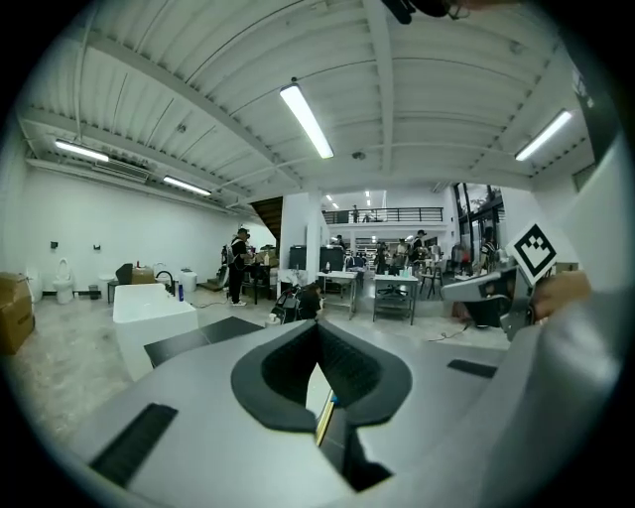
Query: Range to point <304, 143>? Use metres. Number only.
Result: 2.09
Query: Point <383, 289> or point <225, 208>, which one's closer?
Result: point <383, 289>
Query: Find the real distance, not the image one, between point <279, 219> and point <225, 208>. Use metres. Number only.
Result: 1.81
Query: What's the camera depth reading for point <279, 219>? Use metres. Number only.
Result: 4.69
